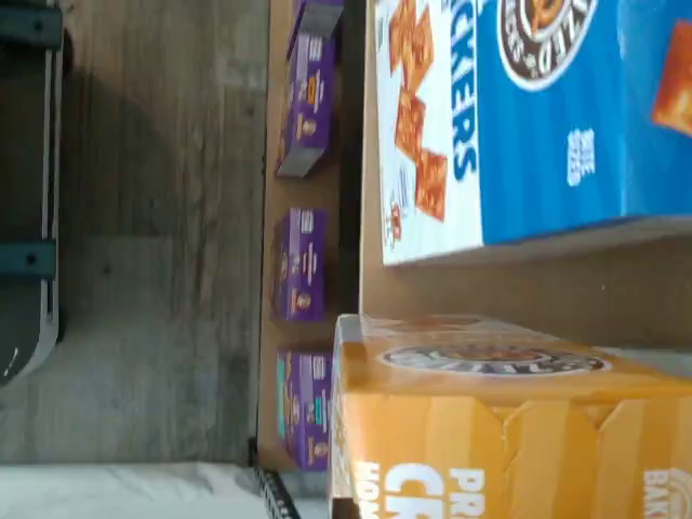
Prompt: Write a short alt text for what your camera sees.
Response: Cracker boxes and small purple boxes sit on cardboard-colored surfaces above a wood-look floor.

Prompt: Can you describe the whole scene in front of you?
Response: You are looking at several food boxes, including a blue and white cracker box, a yellow-orange box and a row of smaller purple boxes on brown surfaces. To the left is a gray wood-look floor, with part of a dark object with a metal frame at the edge. Something white with a marble-like pattern is visible at the bottom left.

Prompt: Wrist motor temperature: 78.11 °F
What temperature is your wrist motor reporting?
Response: 78.11 °F

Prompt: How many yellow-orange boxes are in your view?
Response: Just one.

Prompt: The surface at 656,343: less than 0.91 meters from camera? True or false?
Response: True

Prompt: I'm wondering how far the blue carton seen at 562,109 is from the surface at 255,371.
Response: I'd say 0.931 meters.

